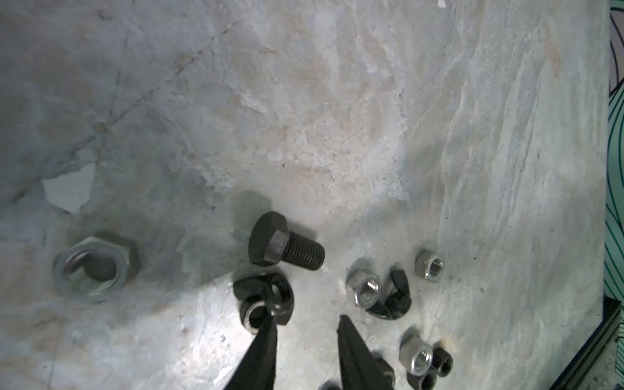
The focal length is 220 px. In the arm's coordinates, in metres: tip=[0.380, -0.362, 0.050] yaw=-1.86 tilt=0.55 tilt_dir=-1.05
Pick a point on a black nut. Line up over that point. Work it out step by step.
Black nut: pixel (266, 301)
Where the gripper would land: (286, 295)
Offset right in the image ≈ -0.010 m
Offset up in the image ≈ 0.000 m
Image right, in the arm's axes = (cos(yaw), sin(yaw)) = (cos(-1.86), sin(-1.86)) = (-0.285, -0.958)
Image up, in the arm's axes = (-sin(yaw), cos(yaw)) = (0.958, -0.285)
Move = offset right × image right + offset up × image up = -0.010 × (-0.285, -0.958) + 0.000 × (0.958, -0.285) = (0.003, 0.010) m
Target = tip + move = (0.380, -0.362) + (0.003, 0.010) = (0.383, -0.352) m
Length of the move = √(0.003² + 0.010²) = 0.010 m
Already lined up (within 0.02 m)? 0.010 < 0.02, so yes
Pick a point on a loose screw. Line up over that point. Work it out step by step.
Loose screw: pixel (287, 249)
Where the gripper would land: (286, 295)
Offset right in the image ≈ -0.001 m
Offset up in the image ≈ 0.026 m
Image right, in the arm's axes = (cos(yaw), sin(yaw)) = (cos(-1.86), sin(-1.86)) = (-0.285, -0.958)
Image up, in the arm's axes = (-sin(yaw), cos(yaw)) = (0.958, -0.285)
Move = offset right × image right + offset up × image up = -0.001 × (-0.285, -0.958) + 0.026 × (0.958, -0.285) = (0.025, -0.006) m
Target = tip + move = (0.380, -0.362) + (0.025, -0.006) = (0.405, -0.368) m
Length of the move = √(0.025² + (-0.006)²) = 0.026 m
Already lined up (within 0.02 m)? 0.026 ≥ 0.02, so no
